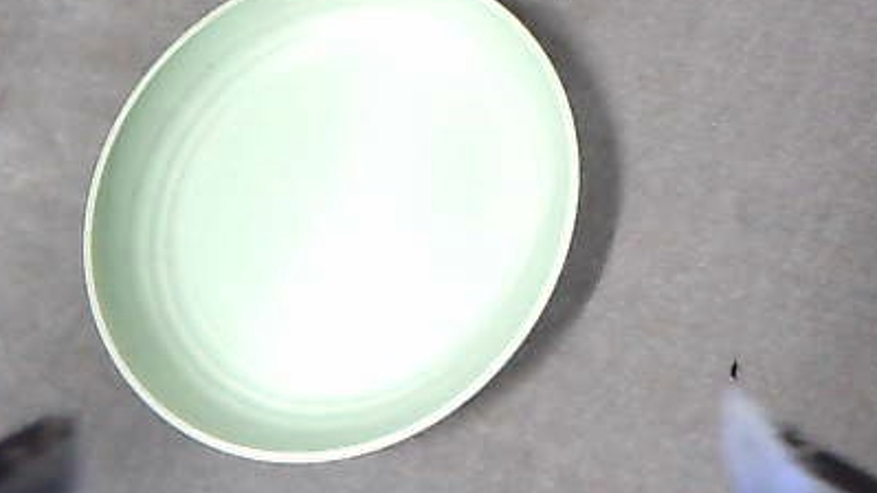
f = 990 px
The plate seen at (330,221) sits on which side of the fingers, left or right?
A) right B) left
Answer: B
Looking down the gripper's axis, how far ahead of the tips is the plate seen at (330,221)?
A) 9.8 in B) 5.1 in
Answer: A
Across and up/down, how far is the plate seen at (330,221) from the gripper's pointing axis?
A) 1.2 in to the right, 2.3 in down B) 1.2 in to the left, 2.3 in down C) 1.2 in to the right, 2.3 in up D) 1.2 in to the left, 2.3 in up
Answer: B
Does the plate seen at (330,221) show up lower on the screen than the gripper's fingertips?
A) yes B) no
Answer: B
